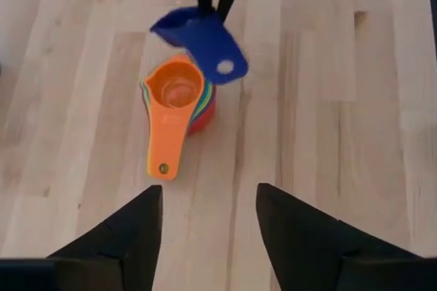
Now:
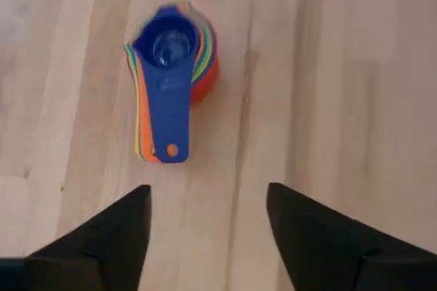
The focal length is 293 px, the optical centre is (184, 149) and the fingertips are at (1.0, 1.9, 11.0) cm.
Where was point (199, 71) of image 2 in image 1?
[201, 108]
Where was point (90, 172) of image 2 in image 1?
[106, 190]
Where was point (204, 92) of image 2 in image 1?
[204, 124]
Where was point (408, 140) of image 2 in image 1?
[371, 167]
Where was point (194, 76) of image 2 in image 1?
[196, 111]
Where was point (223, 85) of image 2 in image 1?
[220, 119]
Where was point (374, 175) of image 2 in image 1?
[346, 195]
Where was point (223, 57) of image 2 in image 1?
[220, 97]
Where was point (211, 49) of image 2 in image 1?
[211, 91]
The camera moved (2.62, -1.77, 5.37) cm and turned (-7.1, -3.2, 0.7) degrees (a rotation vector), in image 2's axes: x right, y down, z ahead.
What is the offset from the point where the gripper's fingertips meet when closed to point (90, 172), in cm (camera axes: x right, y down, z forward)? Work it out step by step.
Same point in image 1: (106, 190)
Lens distortion: small
Corrected for the turn = (106, 190) rotated by (7.1, 3.2, -0.7) degrees = (124, 154)
Disparity in x = 124 - 90 = 34 px
Pixels from centre = 124 - 184 = -60 px
Depth = (focal length × move right - pixels from centre × move ahead) / disparity = (293 × 2.62 - (-60) × 5.37) / 34 = (767.66 - (-322.2)) / 34 = 1089.86 / 34 = 32.1 cm
Right of the camera = (x - centre x) × depth / focal length = (90 - 184) × 32.1 / 293 = -10.3 cm
Down from the camera = (y - centre y) × depth / focal length = (172 - 149) × 32.1 / 293 = 2.5 cm
Offset = (right, down, depth) - fingertips = (-10.3, 2.5, 32.1) - (1.0, 1.9, 11.0) = (-11.3, 0.6, 21.1) cm
Would the fingertips close on that exact spot? no
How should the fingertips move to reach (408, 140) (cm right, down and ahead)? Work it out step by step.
Same point in image 1: (371, 167)
Lens distortion: small, but the point shifts too little to triangulate reliably
Depth ≈ 26.3 cm
Right of the camera ≈ 20.4 cm
Down from the camera ≈ -0.9 cm
Offset = (right, down, depth) - fingertips = (20.4, -0.9, 26.3) - (1.0, 1.9, 11.0) = (19.4, -2.8, 15.3) cm
Would the fingertips close on that exact spot? no
